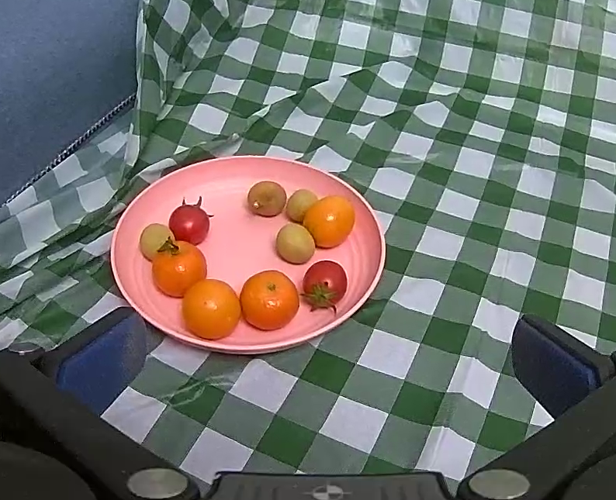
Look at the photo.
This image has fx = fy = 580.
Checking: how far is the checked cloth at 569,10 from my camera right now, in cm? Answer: 57.5 cm
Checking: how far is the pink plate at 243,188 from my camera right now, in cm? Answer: 48.0 cm
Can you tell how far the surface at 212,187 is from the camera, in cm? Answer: 47.6 cm
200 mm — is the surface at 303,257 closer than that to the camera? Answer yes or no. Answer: No
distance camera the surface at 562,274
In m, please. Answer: 0.425 m
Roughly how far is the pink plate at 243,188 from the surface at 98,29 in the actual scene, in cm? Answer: 19.8 cm
